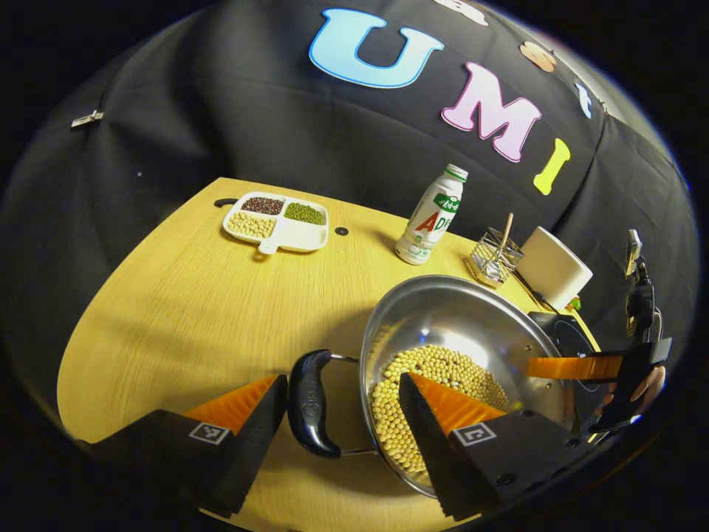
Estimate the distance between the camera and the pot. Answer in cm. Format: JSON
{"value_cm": 26.8}
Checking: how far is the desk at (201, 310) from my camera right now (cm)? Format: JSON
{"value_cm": 18.8}
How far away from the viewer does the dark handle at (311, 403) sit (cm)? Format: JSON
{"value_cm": 9.9}
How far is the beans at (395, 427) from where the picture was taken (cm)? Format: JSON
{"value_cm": 15.4}
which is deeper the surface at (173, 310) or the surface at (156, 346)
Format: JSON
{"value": "surface at (173, 310)"}
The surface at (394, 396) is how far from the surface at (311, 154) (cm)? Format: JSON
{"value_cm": 56.7}
